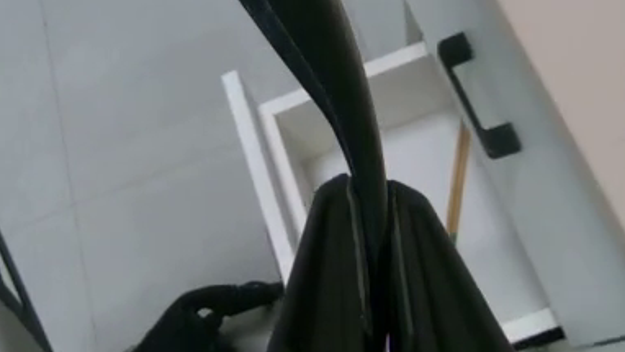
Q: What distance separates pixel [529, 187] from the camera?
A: ~37.8 cm.
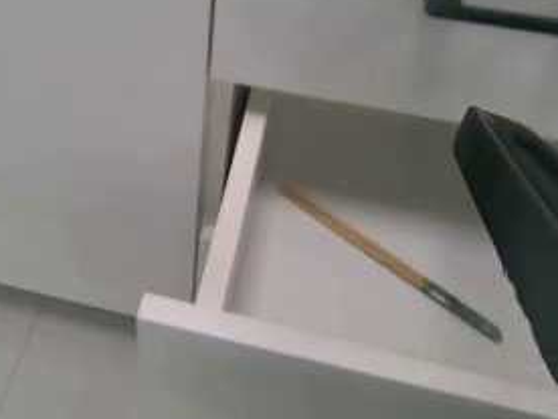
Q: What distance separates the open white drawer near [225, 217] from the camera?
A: ~46.1 cm.
